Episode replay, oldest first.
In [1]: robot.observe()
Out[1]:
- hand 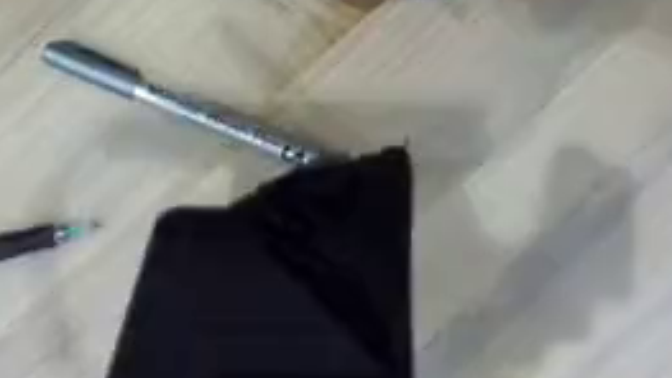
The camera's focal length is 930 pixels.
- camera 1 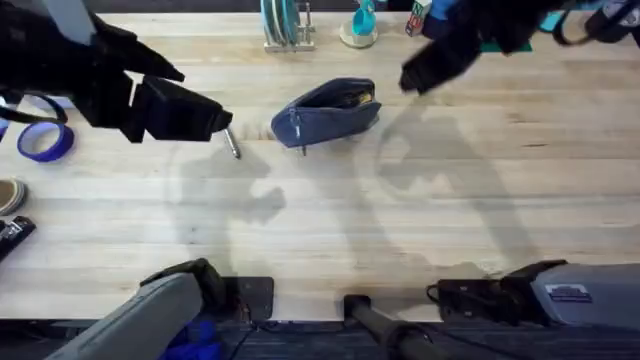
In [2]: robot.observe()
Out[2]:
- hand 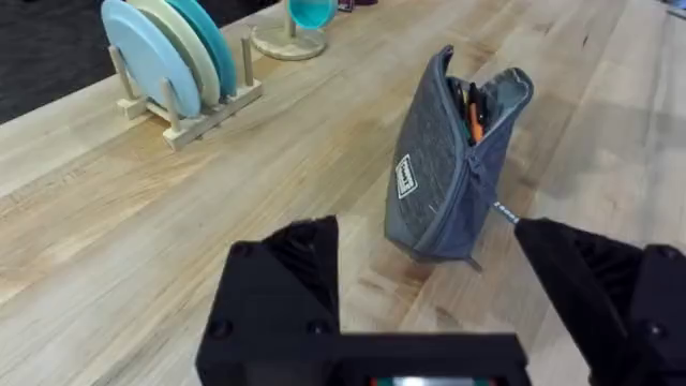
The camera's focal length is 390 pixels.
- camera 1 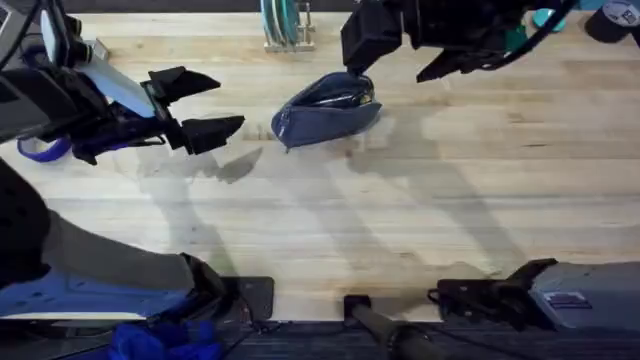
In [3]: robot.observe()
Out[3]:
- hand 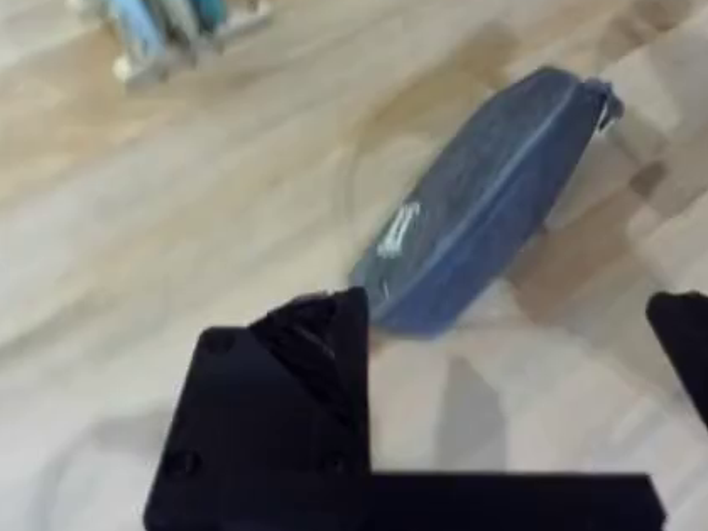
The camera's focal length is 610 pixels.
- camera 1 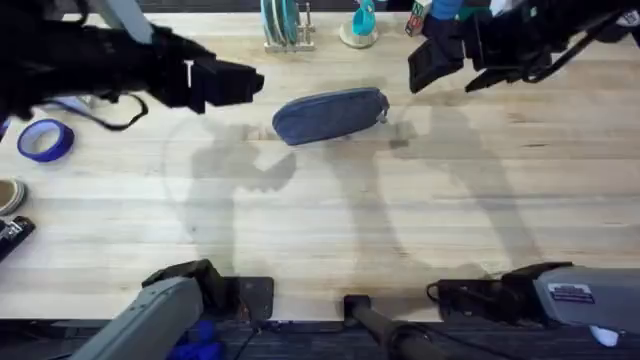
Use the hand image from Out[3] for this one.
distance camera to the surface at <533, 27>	532mm.
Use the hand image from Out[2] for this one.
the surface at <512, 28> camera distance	651mm.
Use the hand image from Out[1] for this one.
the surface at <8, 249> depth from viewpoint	438mm.
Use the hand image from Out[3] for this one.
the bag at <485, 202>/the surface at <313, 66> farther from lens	The surface at <313, 66>.
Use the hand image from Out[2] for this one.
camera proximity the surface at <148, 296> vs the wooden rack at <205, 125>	The surface at <148, 296>.
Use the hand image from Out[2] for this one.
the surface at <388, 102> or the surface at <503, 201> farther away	The surface at <388, 102>.
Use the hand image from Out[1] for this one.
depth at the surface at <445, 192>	452mm.
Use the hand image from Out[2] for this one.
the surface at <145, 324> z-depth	271mm.
